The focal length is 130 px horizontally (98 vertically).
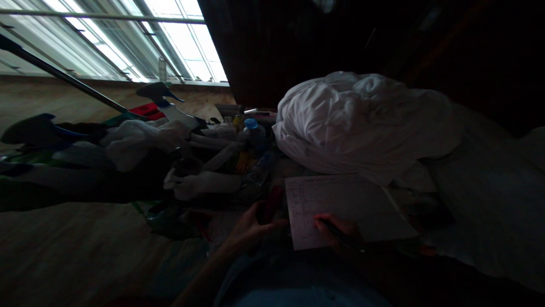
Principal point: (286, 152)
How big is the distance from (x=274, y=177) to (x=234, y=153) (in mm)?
169

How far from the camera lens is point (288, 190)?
392 mm

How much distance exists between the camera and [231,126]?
0.463 m

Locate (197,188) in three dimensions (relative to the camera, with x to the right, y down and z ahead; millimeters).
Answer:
(-228, 121, 345)

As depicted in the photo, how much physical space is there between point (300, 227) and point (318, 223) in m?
0.058

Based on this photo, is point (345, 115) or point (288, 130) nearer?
point (345, 115)

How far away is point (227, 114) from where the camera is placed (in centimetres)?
50.8

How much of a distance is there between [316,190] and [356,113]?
0.943ft

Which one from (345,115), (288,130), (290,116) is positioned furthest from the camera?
(288,130)

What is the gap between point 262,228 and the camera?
0.240 m

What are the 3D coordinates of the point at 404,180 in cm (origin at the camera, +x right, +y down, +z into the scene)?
(36.1, 11.1, 41.7)

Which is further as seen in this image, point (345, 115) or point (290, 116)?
point (290, 116)

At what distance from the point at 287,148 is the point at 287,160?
0.314 ft

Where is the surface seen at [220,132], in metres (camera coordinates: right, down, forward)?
(-0.222, -0.091, 0.447)

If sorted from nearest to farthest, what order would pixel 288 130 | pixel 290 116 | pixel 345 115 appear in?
pixel 345 115
pixel 290 116
pixel 288 130

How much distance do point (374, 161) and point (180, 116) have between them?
605 mm

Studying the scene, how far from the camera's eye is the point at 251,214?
0.275m

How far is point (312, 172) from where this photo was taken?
465 mm

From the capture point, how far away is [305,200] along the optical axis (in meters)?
0.374

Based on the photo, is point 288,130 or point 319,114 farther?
point 288,130

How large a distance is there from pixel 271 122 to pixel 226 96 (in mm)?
2928

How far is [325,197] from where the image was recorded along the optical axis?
38.3 centimetres

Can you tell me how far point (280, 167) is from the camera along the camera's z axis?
1.539 feet
